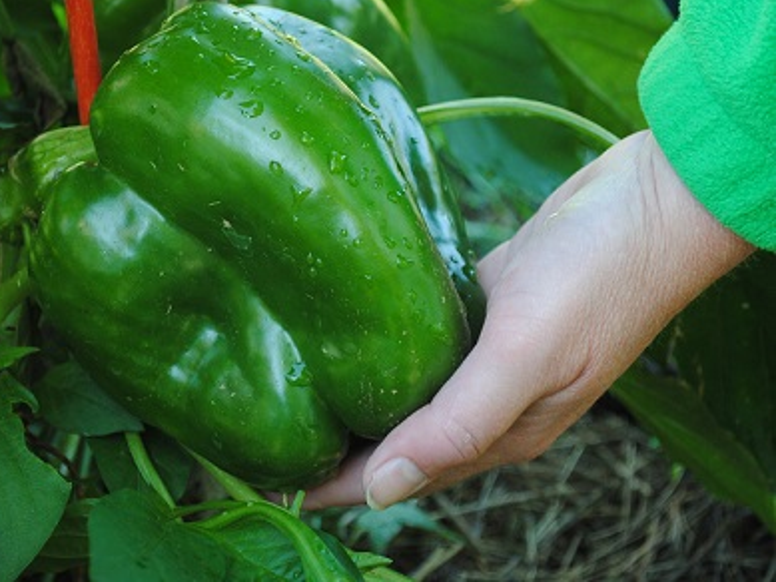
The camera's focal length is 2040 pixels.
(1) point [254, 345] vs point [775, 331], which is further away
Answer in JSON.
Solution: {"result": "point [775, 331]"}
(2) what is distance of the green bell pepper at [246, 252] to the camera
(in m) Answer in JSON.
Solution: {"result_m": 0.493}
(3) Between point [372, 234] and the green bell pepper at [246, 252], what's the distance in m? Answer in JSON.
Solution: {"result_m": 0.035}
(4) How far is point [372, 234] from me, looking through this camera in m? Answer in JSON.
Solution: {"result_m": 0.474}
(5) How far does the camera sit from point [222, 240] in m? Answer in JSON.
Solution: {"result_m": 0.494}
